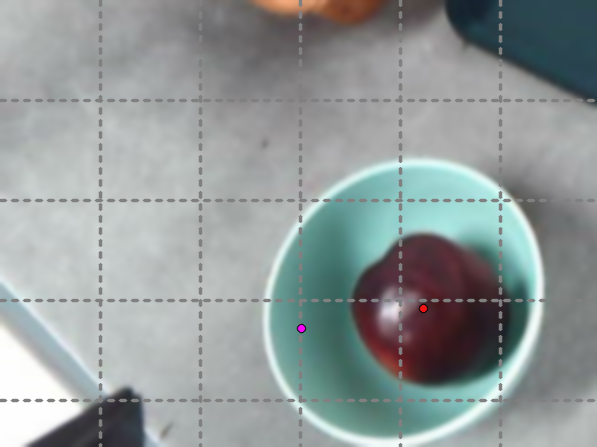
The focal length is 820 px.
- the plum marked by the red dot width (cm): 6.1
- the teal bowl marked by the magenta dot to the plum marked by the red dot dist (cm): 7.5
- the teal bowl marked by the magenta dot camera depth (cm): 36.9
